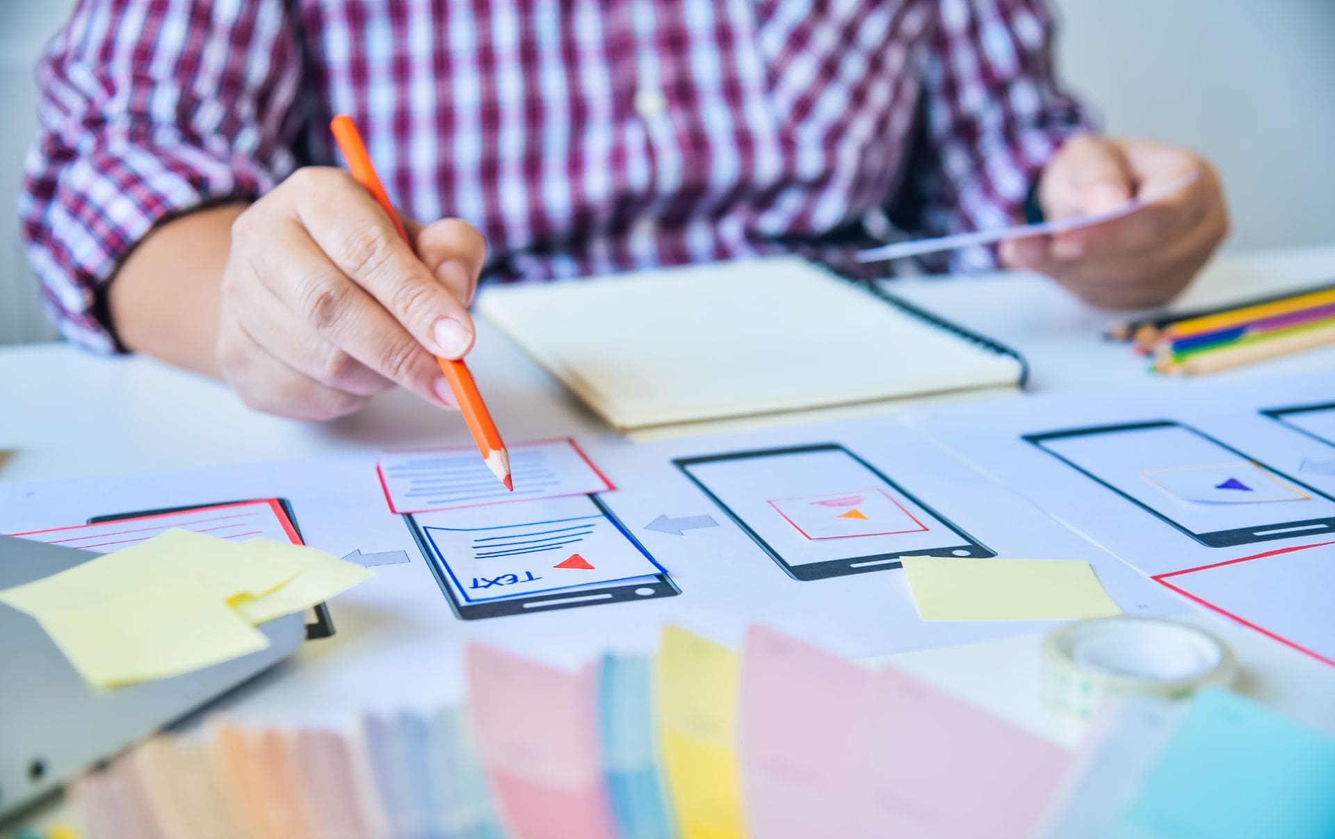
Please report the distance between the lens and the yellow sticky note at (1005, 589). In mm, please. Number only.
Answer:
627
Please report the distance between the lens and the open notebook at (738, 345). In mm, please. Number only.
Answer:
851
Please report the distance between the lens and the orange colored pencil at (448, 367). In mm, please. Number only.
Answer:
699
